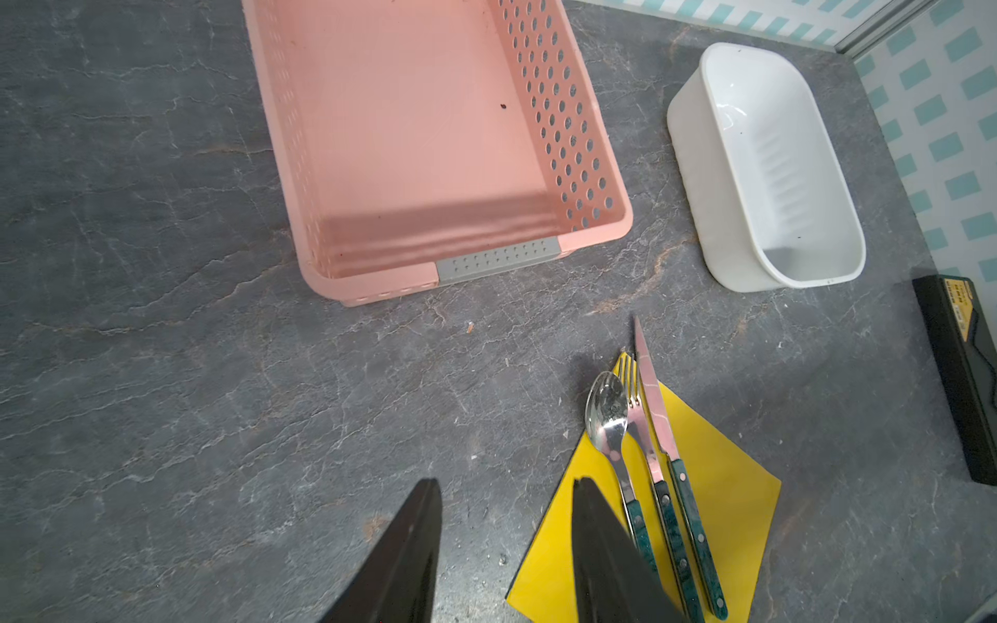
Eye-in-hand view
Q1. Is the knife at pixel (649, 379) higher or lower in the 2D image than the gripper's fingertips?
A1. Higher.

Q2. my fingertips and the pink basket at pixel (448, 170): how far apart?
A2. 26.2 centimetres.

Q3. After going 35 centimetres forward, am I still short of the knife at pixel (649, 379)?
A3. Nope.

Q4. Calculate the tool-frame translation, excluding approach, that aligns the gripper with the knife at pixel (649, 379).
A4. Right 13.3 centimetres and down 11.3 centimetres.

